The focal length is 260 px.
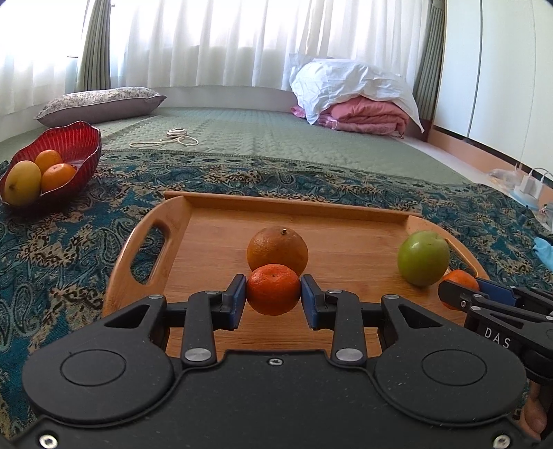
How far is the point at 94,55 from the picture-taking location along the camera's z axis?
1.03 m

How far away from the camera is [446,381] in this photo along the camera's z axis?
4.2cm

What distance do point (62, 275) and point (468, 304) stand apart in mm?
359

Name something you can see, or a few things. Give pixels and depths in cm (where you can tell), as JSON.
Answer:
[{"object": "stem nub", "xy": [284, 231], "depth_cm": 21.5}, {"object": "ribbed red glass bowl", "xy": [78, 143]}]

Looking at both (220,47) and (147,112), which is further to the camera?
(220,47)

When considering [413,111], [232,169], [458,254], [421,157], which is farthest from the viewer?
[413,111]

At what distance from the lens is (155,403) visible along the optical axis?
40 mm

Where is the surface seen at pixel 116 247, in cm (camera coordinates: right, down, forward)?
(-16.7, 3.2, 23.4)

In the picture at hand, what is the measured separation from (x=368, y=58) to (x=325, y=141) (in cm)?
102.7

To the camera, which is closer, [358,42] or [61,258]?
[61,258]

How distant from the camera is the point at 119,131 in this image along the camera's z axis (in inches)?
28.15

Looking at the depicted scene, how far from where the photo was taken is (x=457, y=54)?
41.35 inches

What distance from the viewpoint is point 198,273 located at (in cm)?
22.4

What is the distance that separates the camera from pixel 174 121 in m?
0.96

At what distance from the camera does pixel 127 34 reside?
3.713 feet

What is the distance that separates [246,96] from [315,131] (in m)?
0.66

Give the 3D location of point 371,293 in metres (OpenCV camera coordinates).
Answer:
(0.091, 0.072, 0.225)

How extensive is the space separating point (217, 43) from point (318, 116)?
787 mm
